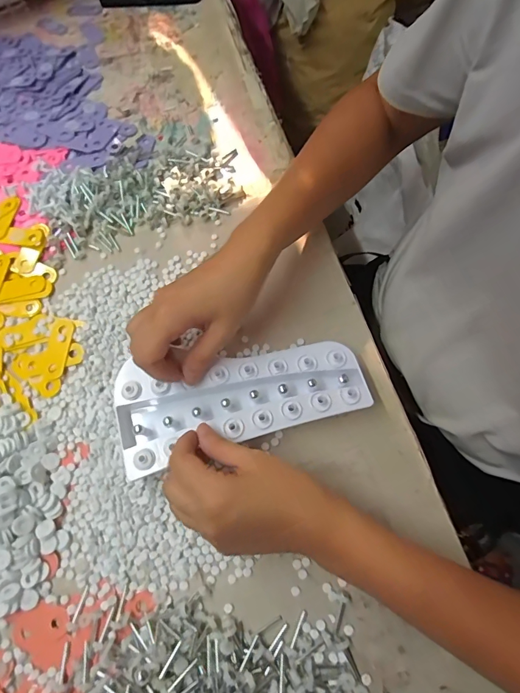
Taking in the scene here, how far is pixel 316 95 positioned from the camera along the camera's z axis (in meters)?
1.160

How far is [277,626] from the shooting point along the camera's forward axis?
32.8 cm

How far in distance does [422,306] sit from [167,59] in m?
0.526

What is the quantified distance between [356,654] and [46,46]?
33.88 inches

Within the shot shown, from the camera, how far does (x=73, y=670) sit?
0.314 m

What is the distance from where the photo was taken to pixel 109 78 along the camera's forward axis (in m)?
0.582

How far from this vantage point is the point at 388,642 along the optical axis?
322 mm

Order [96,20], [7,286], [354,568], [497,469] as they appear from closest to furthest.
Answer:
[354,568], [497,469], [7,286], [96,20]

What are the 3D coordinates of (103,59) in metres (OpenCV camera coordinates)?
(-0.237, -0.432, 0.600)

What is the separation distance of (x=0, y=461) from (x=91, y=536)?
10.6 centimetres

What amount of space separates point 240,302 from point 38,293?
0.256 meters

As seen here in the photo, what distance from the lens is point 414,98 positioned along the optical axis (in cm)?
34.7

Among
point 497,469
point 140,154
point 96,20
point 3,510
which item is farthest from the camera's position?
point 96,20

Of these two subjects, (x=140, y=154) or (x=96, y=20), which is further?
(x=96, y=20)

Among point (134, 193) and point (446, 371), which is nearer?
point (446, 371)

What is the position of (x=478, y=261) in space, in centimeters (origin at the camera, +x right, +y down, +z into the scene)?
(17.4, -6.8, 31.7)

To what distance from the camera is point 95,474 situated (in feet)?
1.226

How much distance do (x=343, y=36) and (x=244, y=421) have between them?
113.6 centimetres

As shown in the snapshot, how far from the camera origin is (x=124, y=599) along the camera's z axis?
1.100 feet

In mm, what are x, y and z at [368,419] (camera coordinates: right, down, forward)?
(105, 70, 385)

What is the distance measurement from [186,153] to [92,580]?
0.478 metres

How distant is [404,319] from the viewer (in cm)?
40.3

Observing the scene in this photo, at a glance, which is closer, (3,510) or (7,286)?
(3,510)
